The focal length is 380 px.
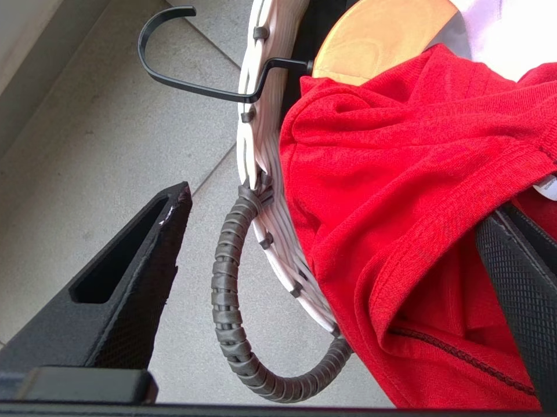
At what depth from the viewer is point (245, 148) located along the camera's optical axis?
0.728 ft

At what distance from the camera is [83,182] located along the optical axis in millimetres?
582

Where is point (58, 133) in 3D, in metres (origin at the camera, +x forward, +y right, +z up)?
(0.563, -0.319, 0.109)

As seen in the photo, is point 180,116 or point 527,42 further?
point 180,116

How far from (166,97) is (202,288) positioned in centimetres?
29.9

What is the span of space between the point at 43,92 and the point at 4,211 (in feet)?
0.65

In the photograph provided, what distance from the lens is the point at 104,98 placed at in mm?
551

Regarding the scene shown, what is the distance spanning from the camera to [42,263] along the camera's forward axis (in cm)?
61.4

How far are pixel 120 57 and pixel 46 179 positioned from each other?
0.21 metres

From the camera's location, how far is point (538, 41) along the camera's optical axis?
7.72 inches

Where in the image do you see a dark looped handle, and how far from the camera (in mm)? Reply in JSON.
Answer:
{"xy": [229, 289], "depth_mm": 179}

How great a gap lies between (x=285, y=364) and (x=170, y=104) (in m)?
0.46

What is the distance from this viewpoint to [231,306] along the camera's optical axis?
17.7 centimetres

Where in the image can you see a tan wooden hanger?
(379,35)

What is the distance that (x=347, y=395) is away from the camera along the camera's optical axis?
0.66 meters

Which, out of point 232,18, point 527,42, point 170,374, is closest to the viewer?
point 527,42

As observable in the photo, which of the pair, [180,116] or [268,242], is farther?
[180,116]

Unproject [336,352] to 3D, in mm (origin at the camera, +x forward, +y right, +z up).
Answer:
(219, 34, -85)

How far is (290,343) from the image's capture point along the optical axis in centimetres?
63.5
